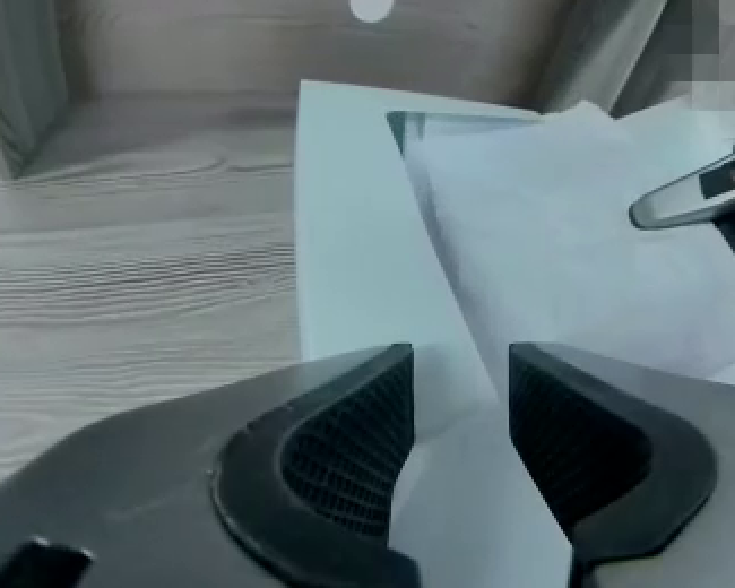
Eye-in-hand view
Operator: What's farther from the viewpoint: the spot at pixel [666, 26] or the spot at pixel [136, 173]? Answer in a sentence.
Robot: Of the spot at pixel [666, 26] and the spot at pixel [136, 173], the one sitting further away is the spot at pixel [666, 26].
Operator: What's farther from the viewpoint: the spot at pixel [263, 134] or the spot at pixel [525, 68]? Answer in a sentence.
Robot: Of the spot at pixel [263, 134] and the spot at pixel [525, 68], the one sitting further away is the spot at pixel [525, 68].
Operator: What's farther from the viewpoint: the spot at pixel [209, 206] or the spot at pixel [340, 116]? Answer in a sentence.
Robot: Of the spot at pixel [209, 206] and the spot at pixel [340, 116], the one sitting further away is the spot at pixel [209, 206].
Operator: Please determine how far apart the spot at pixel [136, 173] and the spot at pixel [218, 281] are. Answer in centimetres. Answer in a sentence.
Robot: The Euclidean distance from the spot at pixel [136, 173] to the spot at pixel [218, 281] measures 11.7 centimetres.
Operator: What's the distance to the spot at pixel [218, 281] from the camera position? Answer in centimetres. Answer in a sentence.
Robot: The z-distance from the camera to the spot at pixel [218, 281] is 19.1 centimetres.
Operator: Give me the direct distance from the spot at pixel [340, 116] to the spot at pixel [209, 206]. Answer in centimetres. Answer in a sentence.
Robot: The distance of the spot at pixel [340, 116] from the spot at pixel [209, 206] is about 10.6 centimetres.
